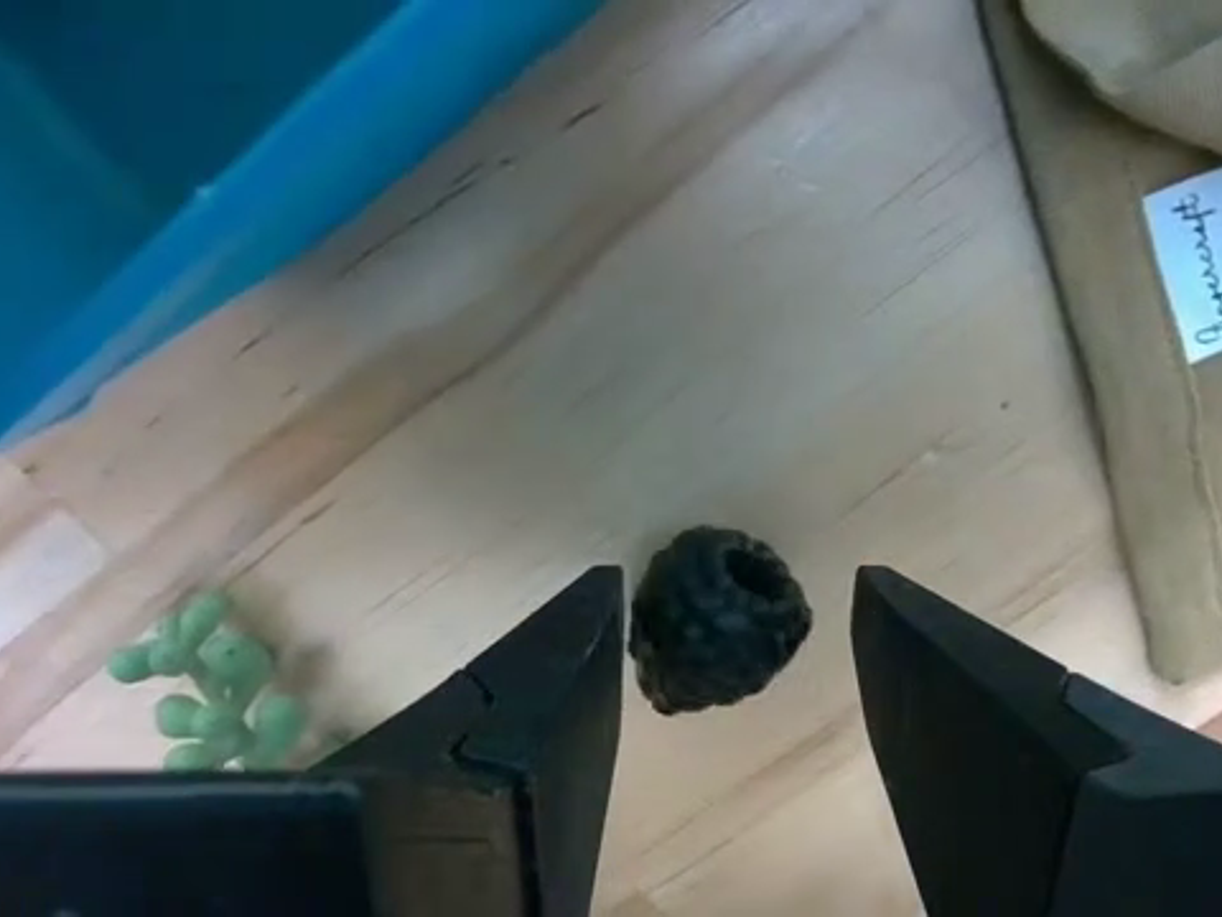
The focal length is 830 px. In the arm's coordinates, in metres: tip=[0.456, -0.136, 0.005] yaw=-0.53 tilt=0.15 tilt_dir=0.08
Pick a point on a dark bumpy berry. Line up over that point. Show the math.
Dark bumpy berry: pixel (719, 607)
Spot straight below the gripper: (753, 610)
Offset right in the picture ≈ -0.005 m
Offset up in the picture ≈ 0.001 m
Picture right, in the arm's axes = (cos(yaw), sin(yaw)) = (cos(-0.53), sin(-0.53)) = (0.863, -0.506)
Picture up, in the arm's axes = (-sin(yaw), cos(yaw)) = (0.506, 0.863)
Move = offset right * picture right + offset up * picture up = -0.005 * (0.863, -0.506) + 0.001 * (0.506, 0.863) = (-0.004, 0.003) m
Target = tip + move = (0.456, -0.136) + (-0.004, 0.003) = (0.452, -0.133) m
Distance to move = sqrt((-0.004)^2 + 0.003^2) = 0.005 m
Lined up before moving (within 0.02 m)? 0.005 < 0.02, so yes
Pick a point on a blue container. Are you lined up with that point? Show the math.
Blue container: pixel (120, 149)
Spot straight below the gripper: (753, 610)
Offset right in the picture ≈ -0.075 m
Offset up in the picture ≈ 0.058 m
Picture right, in the arm's axes = (cos(yaw), sin(yaw)) = (cos(-0.53), sin(-0.53)) = (0.863, -0.506)
Picture up, in the arm's axes = (-sin(yaw), cos(yaw)) = (0.506, 0.863)
Move = offset right * picture right + offset up * picture up = -0.075 * (0.863, -0.506) + 0.058 * (0.506, 0.863) = (-0.035, 0.088) m
Target = tip + move = (0.456, -0.136) + (-0.035, 0.088) = (0.421, -0.048) m
Distance to move = sqrt((-0.035)^2 + 0.088^2) = 0.095 m
Lined up (within 0.02 m)? 0.095 >= 0.02, so no
